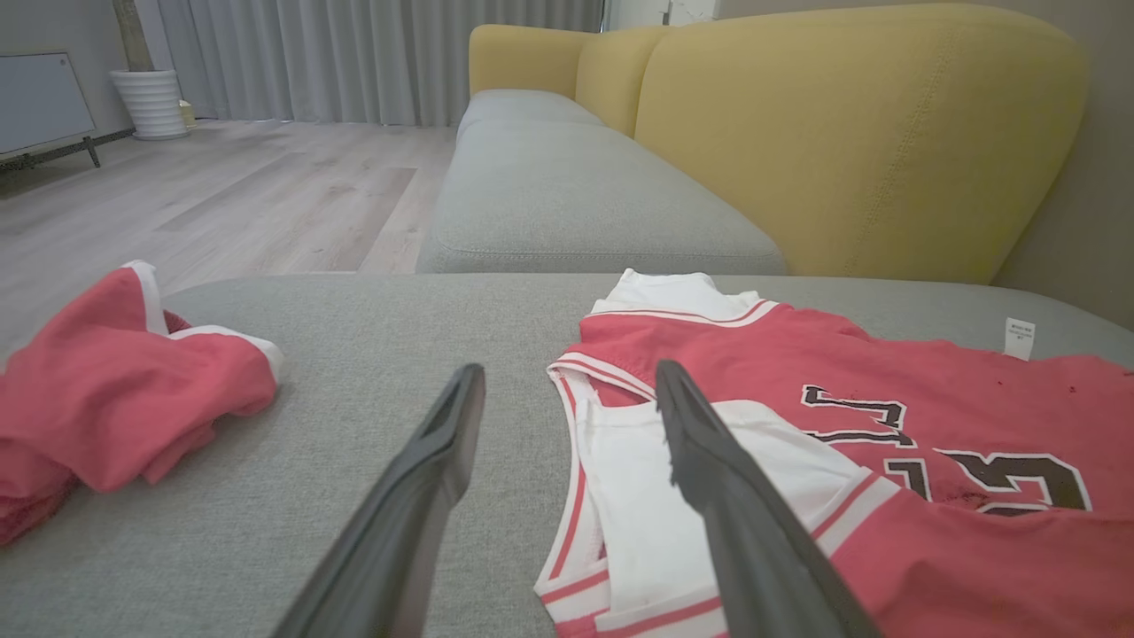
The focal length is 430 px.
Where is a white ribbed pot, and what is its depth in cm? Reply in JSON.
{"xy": [147, 87], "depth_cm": 231.5}
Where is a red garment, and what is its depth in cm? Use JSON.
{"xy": [120, 388], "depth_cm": 19.4}
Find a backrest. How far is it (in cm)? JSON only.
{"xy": [872, 122], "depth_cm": 56.3}
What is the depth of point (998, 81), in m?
0.490
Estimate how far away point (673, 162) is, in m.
1.184
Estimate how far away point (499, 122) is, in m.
1.308
